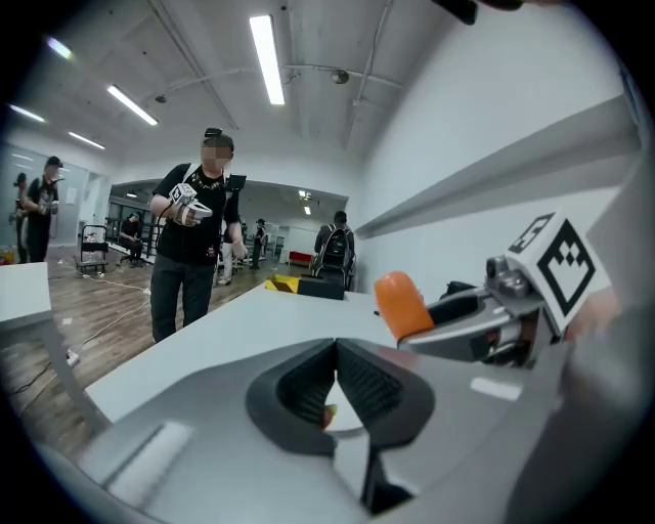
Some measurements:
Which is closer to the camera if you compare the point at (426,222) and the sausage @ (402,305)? The sausage @ (402,305) is closer.
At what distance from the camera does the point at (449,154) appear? It's roughly 0.60m from the lens.
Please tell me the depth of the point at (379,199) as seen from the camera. That's 1.62m.
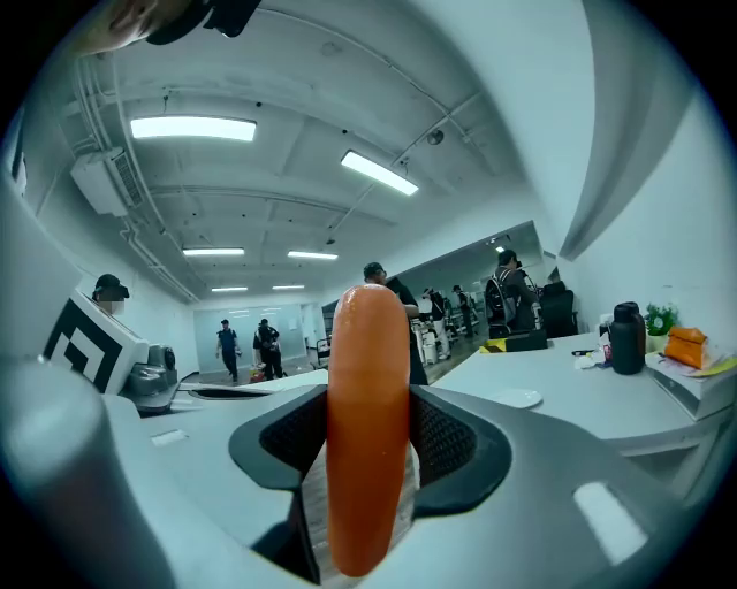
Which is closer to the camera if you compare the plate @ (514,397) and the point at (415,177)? The plate @ (514,397) is closer.
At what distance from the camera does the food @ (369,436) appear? It's roughly 0.08m from the lens.
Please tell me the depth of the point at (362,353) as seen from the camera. That's 0.08m.
